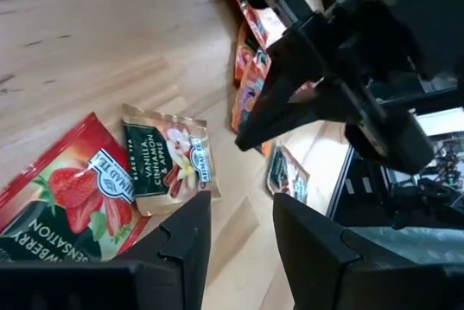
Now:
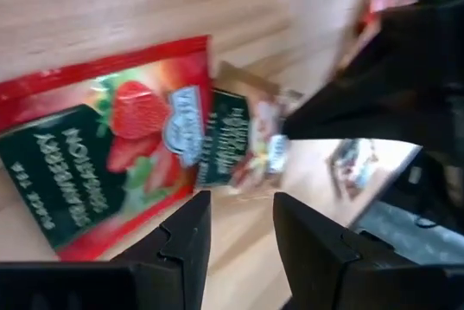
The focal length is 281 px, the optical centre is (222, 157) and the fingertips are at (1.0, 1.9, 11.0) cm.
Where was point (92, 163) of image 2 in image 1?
[58, 234]
